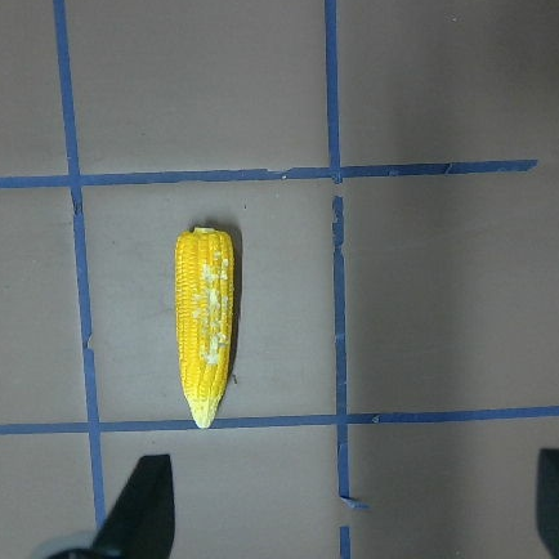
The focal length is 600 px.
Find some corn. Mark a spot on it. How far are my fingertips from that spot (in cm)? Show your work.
Where the fingertips would meet: at (349, 466), depth ~ 16.0 cm
Corn: at (204, 255), depth ~ 50.6 cm
Forward = object depth - fingertip depth = 50.6 - 16.0 = 34.6 cm
Right of the fingertips ~ -9.7 cm
Down from the fingertips ~ -5.5 cm
Distance = sqrt(forward**2 + right**2 + down**2) = sqrt(34.6**2 + (-9.7)**2 + (-5.5)**2) = 36.4 cm
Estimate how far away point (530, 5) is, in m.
0.522
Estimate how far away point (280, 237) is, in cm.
54.9
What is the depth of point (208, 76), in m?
0.528
